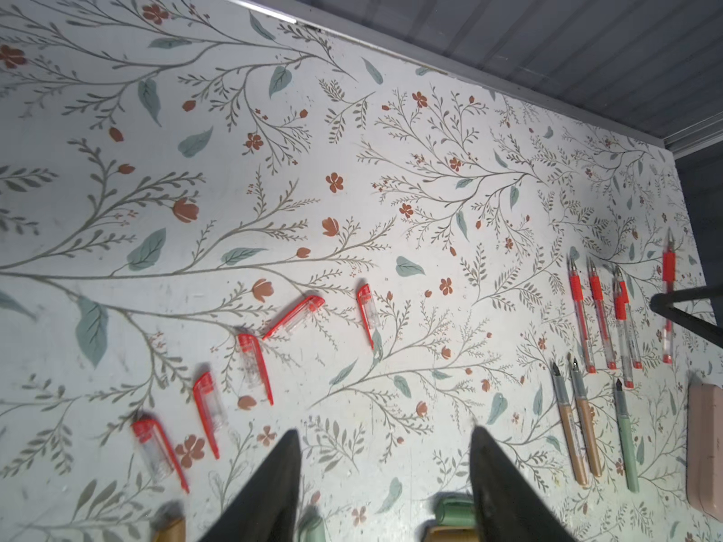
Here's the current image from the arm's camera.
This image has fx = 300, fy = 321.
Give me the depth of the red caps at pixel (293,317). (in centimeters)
about 23.7 centimetres

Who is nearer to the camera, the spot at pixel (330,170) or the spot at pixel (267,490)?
the spot at pixel (267,490)

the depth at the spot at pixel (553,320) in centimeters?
about 34.9 centimetres

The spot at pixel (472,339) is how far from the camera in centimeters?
about 29.9 centimetres

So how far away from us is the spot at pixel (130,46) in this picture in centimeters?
about 23.1 centimetres

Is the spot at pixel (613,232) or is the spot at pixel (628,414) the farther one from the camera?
the spot at pixel (613,232)

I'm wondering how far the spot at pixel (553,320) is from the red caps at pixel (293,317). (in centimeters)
about 30.5 centimetres

